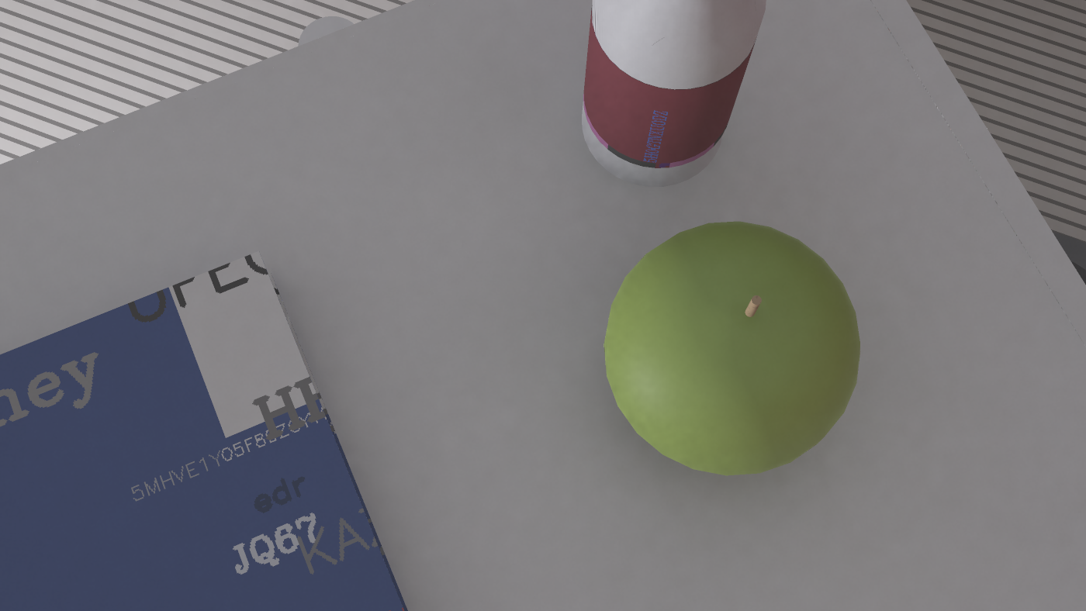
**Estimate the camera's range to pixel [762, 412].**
About 33.3 cm.

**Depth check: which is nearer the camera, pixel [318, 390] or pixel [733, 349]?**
Pixel [733, 349].

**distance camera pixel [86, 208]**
About 41.1 cm.

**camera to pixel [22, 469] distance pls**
About 36.4 cm.

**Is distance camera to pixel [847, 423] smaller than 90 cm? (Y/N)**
Y.

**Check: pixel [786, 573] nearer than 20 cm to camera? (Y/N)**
N.

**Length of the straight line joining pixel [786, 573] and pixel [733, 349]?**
About 8.5 cm.

